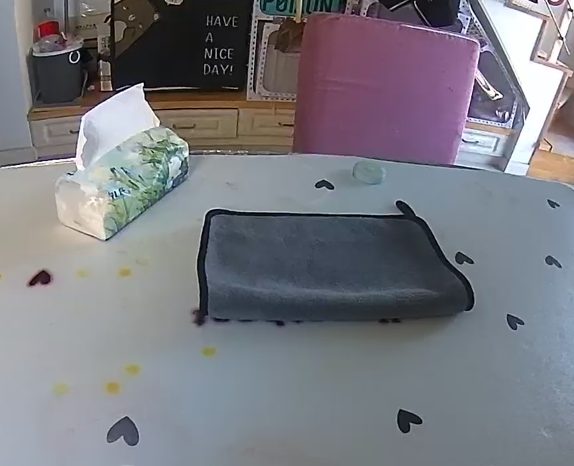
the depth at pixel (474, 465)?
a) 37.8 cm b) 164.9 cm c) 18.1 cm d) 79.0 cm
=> a
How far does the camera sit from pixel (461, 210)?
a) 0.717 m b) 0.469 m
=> a
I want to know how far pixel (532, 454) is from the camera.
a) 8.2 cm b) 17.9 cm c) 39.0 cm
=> c
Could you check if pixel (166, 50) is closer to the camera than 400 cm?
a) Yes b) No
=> a
